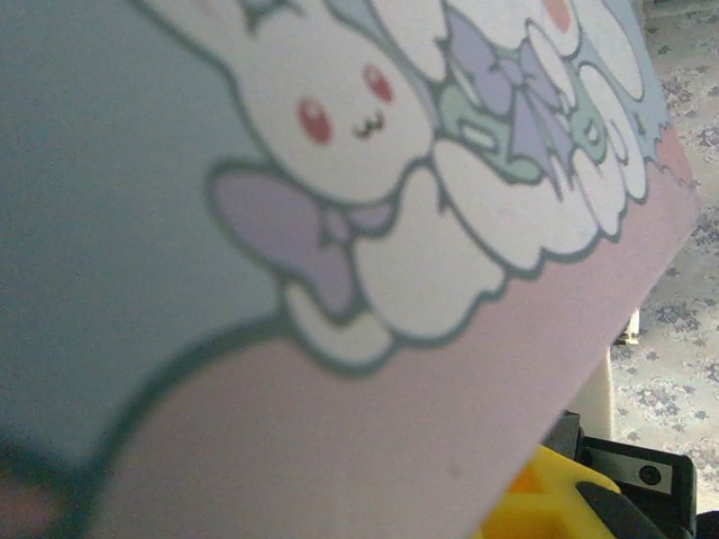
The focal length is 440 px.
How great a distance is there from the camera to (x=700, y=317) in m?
0.518

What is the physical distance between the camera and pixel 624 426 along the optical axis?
57.0cm

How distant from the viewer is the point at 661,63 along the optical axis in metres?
0.549

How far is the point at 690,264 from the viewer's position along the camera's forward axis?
0.526 meters

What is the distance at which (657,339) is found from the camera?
1.790 feet

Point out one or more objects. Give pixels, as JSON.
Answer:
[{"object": "tin", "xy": [338, 225]}]

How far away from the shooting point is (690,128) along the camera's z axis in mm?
529

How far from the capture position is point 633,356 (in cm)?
56.4
